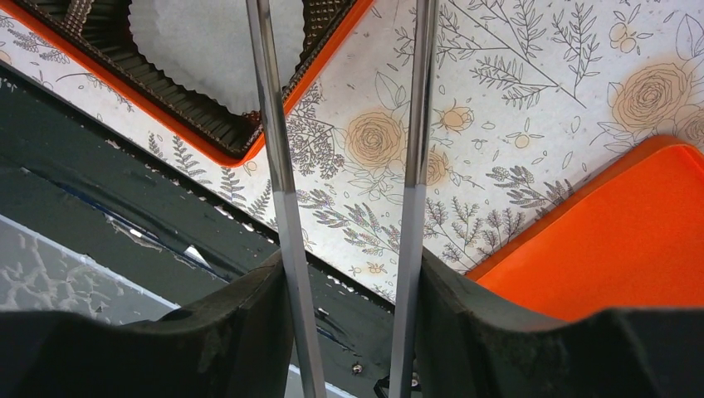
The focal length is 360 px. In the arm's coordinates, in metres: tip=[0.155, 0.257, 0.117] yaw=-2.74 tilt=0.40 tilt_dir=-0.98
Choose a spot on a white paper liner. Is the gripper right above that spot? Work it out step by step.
White paper liner: at (189, 33)
Spot straight below the gripper: (368, 153)
Gap right in the image ≈ -0.106 m
Gap up in the image ≈ 0.078 m
Image right, in the arm's axes = (cos(yaw), sin(yaw)) = (cos(-2.74), sin(-2.74)) = (-0.920, -0.391)
Image up, in the arm's axes = (-sin(yaw), cos(yaw)) = (0.391, -0.920)
Move = gap right × image right + gap up × image up = -0.106 × (-0.920, -0.391) + 0.078 × (0.391, -0.920) = (0.128, -0.030) m
Goal = tip + move = (0.155, 0.257) + (0.128, -0.030) = (0.283, 0.227) m
Distance to move = √(0.128² + (-0.030)²) = 0.131 m
Lined up (within 0.02 m)? 0.131 ≥ 0.02, so no
